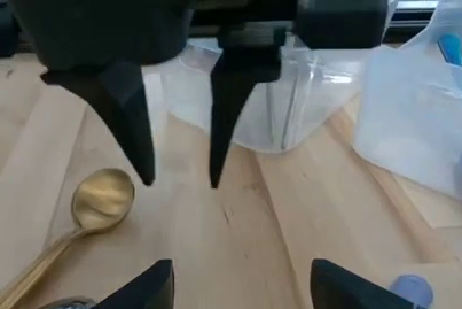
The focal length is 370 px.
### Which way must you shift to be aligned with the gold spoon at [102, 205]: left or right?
Left.

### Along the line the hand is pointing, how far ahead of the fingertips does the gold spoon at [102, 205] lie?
105 mm.

